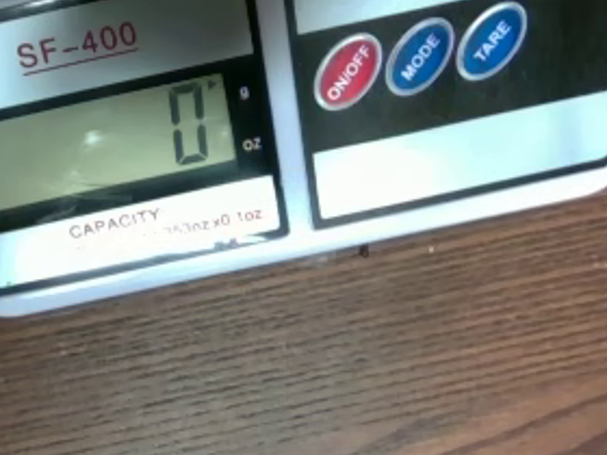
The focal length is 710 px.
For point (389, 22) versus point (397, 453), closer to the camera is point (389, 22).
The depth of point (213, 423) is 7.0 in.
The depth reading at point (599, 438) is 8.0 in.
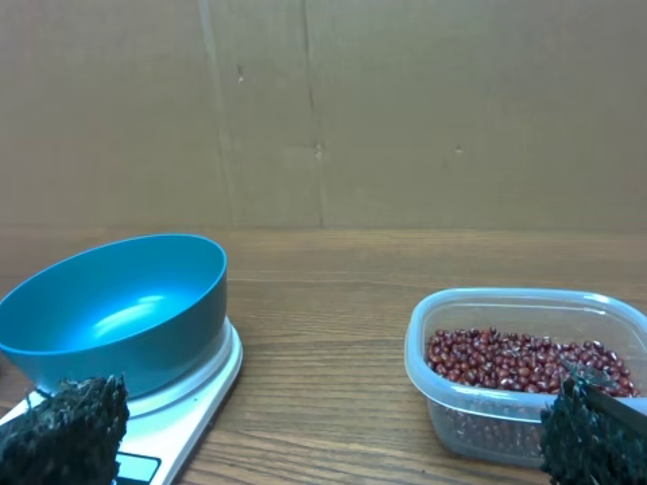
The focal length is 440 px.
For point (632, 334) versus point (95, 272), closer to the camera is point (632, 334).
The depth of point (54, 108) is 27.1 in.
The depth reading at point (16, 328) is 12.9 in.
